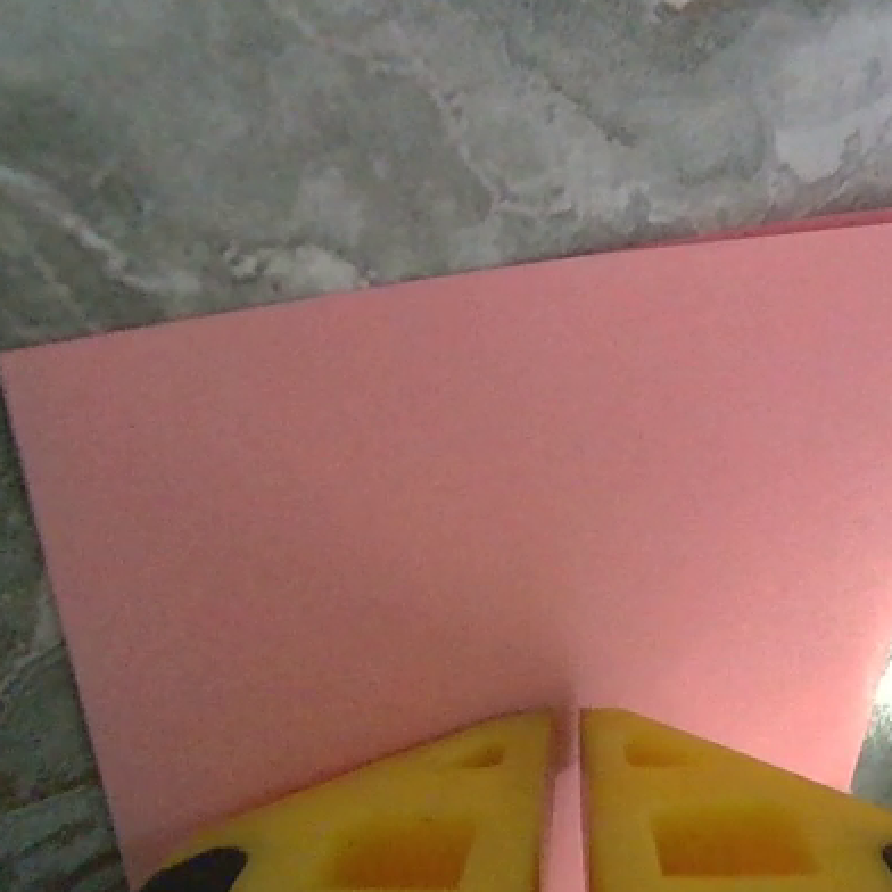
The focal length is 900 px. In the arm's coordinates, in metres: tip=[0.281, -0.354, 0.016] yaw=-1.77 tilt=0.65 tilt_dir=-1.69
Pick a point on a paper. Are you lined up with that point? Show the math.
Paper: pixel (513, 492)
Where the gripper would land, going straight down: (551, 751)
Gap right in the image ≈ -0.006 m
Gap up in the image ≈ 0.033 m
Image right, in the arm's axes = (cos(yaw), sin(yaw)) = (cos(-1.77), sin(-1.77)) = (-0.198, -0.980)
Image up, in the arm's axes = (-sin(yaw), cos(yaw)) = (0.980, -0.198)
Move = gap right × image right + gap up × image up = -0.006 × (-0.198, -0.980) + 0.033 × (0.980, -0.198) = (0.034, -0.001) m
New position = tip + move = (0.281, -0.354) + (0.034, -0.001) = (0.315, -0.355) m
Length of the move = √(0.034² + (-0.001)²) = 0.034 m
Lined up (within 0.02 m)? 0.034 ≥ 0.02, so no
